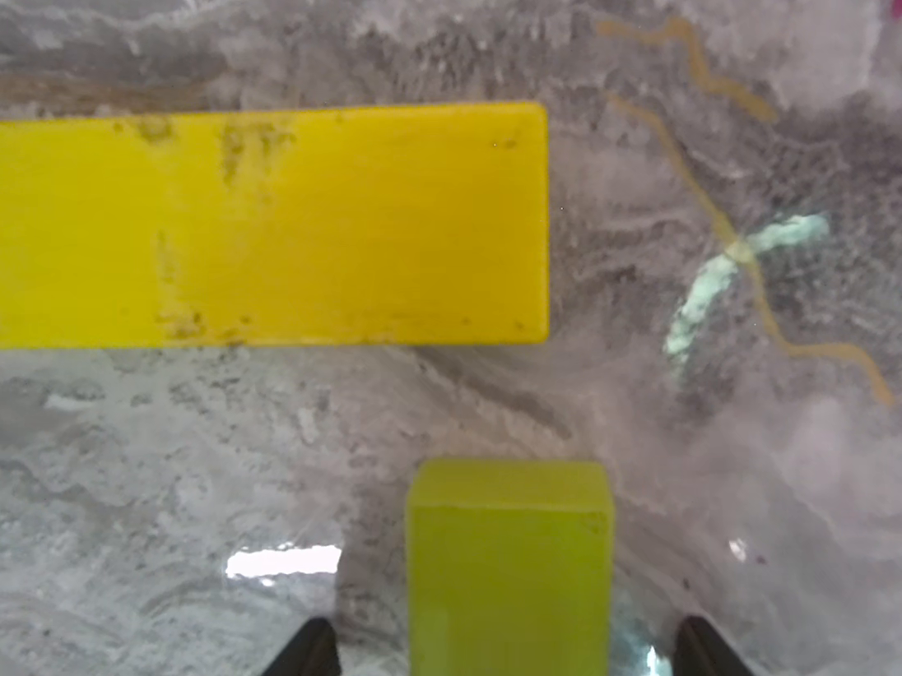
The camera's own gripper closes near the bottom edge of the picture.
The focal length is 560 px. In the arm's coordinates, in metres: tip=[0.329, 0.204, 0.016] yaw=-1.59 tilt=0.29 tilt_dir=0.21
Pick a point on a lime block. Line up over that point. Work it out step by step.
Lime block: pixel (509, 553)
Spot straight below the gripper: (502, 652)
Offset right in the picture: about 0.002 m
Offset up in the picture: about 0.025 m
Picture right, in the arm's axes = (cos(yaw), sin(yaw)) = (cos(-1.59), sin(-1.59)) = (-0.019, -1.000)
Picture up, in the arm's axes = (-sin(yaw), cos(yaw)) = (1.000, -0.019)
Move = offset right * picture right + offset up * picture up = 0.002 * (-0.019, -1.000) + 0.025 * (1.000, -0.019) = (0.025, -0.002) m
Goal = tip + move = (0.329, 0.204) + (0.025, -0.002) = (0.354, 0.202) m
Length of the move = sqrt(0.025^2 + (-0.002)^2) = 0.025 m
Lined up already (within 0.02 m)? 0.025 >= 0.02, so no
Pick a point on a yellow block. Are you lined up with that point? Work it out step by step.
Yellow block: pixel (220, 224)
Spot straight below the gripper: (502, 652)
Offset right in the picture: about -0.036 m
Offset up in the picture: about 0.067 m
Picture right, in the arm's axes = (cos(yaw), sin(yaw)) = (cos(-1.59), sin(-1.59)) = (-0.019, -1.000)
Picture up, in the arm's axes = (-sin(yaw), cos(yaw)) = (1.000, -0.019)
Move = offset right * picture right + offset up * picture up = -0.036 * (-0.019, -1.000) + 0.067 * (1.000, -0.019) = (0.068, 0.035) m
Goal = tip + move = (0.329, 0.204) + (0.068, 0.035) = (0.397, 0.239) m
Length of the move = sqrt(0.068^2 + 0.035^2) = 0.076 m
Lined up (within 0.02 m)? 0.076 >= 0.02, so no
